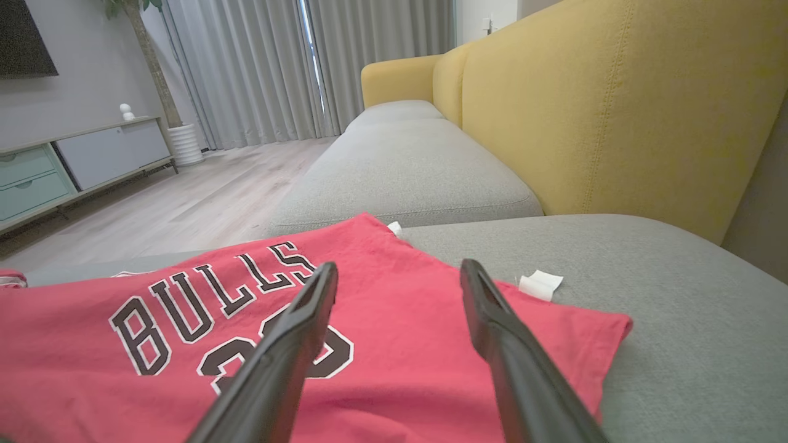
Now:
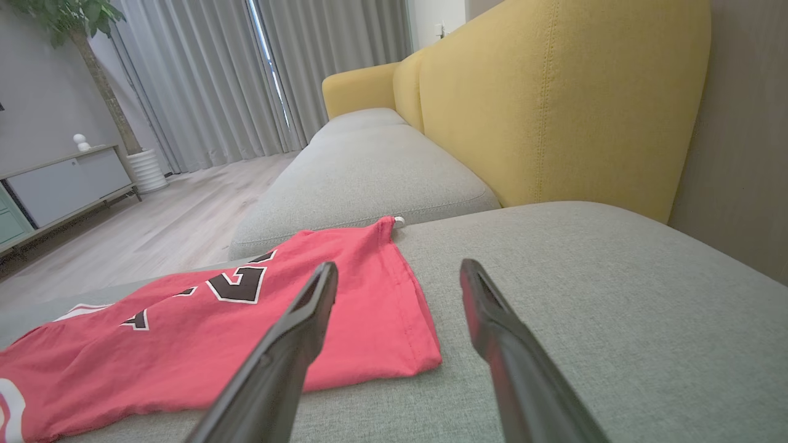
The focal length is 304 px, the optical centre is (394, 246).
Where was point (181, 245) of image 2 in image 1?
[214, 220]
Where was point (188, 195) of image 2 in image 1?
[223, 172]
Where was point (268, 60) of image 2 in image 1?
[310, 44]
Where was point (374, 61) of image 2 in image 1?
[415, 52]
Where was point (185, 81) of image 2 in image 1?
[228, 60]
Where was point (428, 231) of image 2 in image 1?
[473, 232]
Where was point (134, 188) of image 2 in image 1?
[172, 160]
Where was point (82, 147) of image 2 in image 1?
[127, 116]
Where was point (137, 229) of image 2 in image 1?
[173, 200]
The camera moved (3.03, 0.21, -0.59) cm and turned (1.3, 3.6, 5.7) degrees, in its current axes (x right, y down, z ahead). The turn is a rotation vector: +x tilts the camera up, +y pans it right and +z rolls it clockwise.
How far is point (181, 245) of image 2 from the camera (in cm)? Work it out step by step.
Same point in image 1: (214, 220)
Lens distortion: small
Without the rotation = (214, 220) rotated by (-1.3, -3.6, -5.7) degrees = (186, 246)
Disparity in x = 186 - 181 = 5 px, too small to triangulate
Estimated depth: about 150.3 cm
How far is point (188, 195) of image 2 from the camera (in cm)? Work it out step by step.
Same point in image 1: (223, 172)
Lens distortion: small
Without the rotation = (223, 172) rotated by (-1.3, -3.6, -5.7) degrees = (191, 195)
Disparity in x = 191 - 188 = 3 px, too small to triangulate
Estimated depth: about 241.0 cm
